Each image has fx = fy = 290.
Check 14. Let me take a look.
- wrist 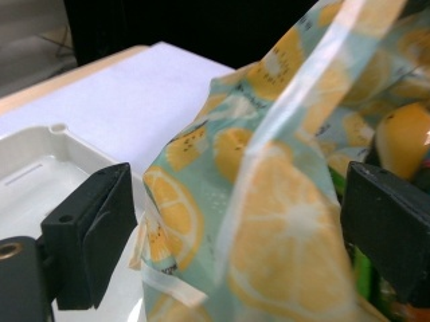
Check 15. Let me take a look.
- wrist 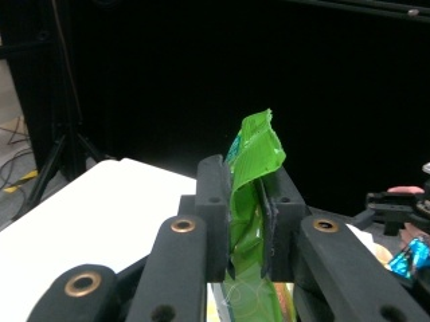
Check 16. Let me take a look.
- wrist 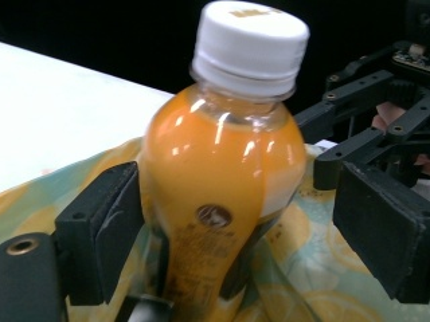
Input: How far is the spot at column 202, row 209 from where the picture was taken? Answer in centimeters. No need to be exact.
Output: It's roughly 9 cm from the lens.
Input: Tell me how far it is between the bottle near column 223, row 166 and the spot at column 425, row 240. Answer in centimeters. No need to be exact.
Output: About 5 cm, straight-line.
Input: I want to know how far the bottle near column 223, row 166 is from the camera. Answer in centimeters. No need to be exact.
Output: The bottle near column 223, row 166 sits about 8 cm away.
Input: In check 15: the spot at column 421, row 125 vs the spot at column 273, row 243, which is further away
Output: Probably the spot at column 421, row 125.
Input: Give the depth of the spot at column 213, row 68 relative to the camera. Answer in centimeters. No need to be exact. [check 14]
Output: It's about 49 cm away.
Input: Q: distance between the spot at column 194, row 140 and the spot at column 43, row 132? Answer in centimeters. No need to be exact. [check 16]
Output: Looks like 25 cm.
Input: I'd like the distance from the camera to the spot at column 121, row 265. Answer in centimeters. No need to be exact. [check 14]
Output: 22 cm or so.
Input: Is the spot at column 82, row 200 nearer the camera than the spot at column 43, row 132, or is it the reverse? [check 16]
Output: The spot at column 82, row 200, by the look of it.
